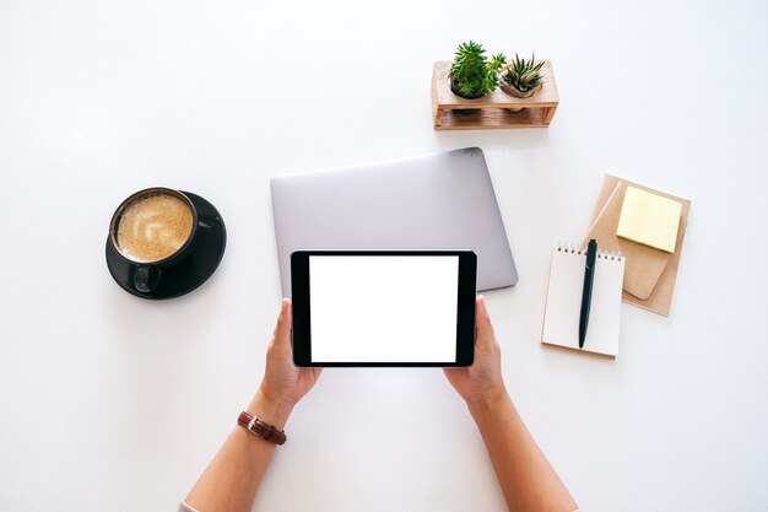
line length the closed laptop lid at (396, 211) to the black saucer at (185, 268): 278 mm
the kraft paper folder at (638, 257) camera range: 711 mm
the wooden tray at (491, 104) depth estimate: 710 mm
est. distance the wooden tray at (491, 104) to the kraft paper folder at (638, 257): 276 mm
